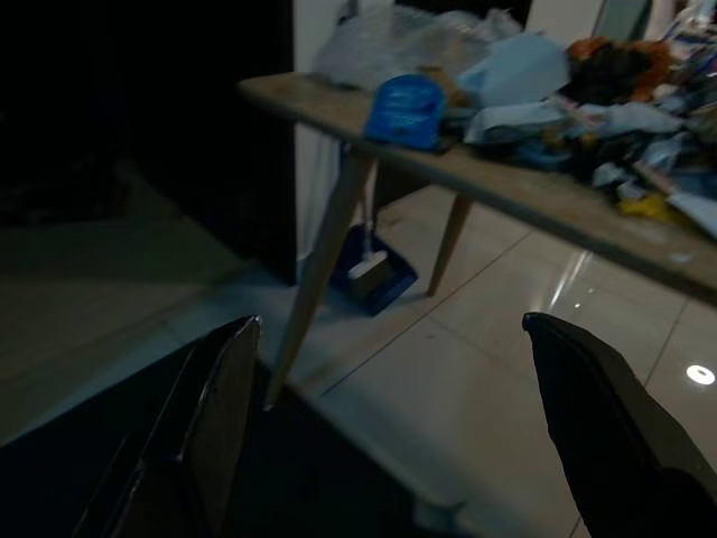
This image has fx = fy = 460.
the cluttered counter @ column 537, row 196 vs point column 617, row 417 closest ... point column 617, row 417
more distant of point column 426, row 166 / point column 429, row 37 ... point column 429, row 37
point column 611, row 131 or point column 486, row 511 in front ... point column 611, row 131
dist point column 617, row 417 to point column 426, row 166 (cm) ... 41.1
